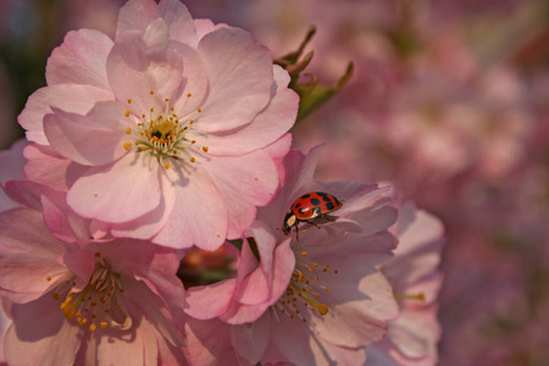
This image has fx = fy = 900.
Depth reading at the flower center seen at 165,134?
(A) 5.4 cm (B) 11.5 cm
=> (B)
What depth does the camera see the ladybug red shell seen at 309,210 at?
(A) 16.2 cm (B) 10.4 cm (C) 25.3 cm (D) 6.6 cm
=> (B)
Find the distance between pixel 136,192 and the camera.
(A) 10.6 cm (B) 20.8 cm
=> (A)
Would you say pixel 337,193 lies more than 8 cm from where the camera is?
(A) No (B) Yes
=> (B)
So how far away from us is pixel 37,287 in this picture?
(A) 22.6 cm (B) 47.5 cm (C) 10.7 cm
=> (C)
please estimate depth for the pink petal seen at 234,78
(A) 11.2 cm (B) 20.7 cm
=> (A)
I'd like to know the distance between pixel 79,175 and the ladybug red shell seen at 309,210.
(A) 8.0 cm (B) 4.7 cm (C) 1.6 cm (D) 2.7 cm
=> (D)
